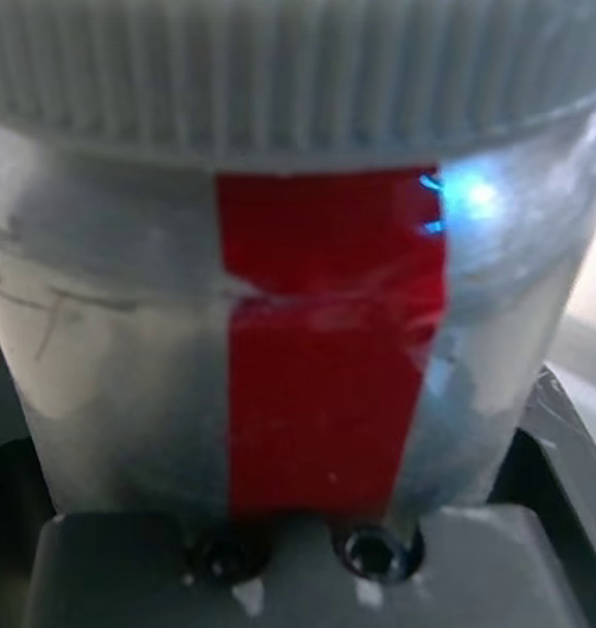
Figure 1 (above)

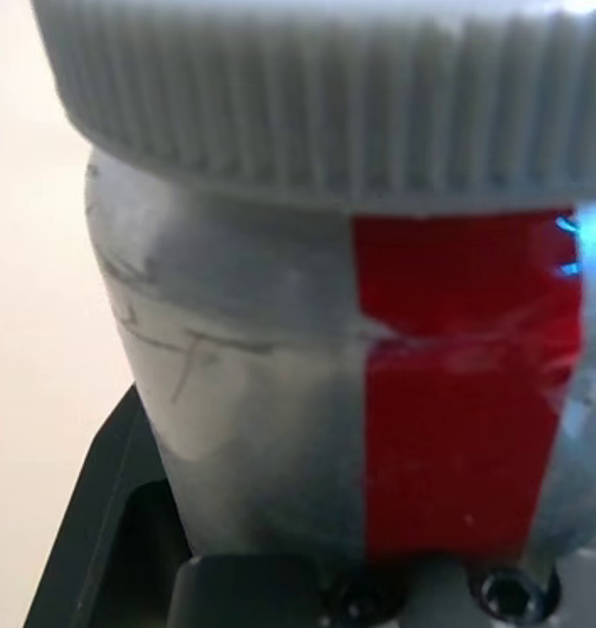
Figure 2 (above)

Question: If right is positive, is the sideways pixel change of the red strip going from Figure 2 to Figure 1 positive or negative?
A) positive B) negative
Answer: B

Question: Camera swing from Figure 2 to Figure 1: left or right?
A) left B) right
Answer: B

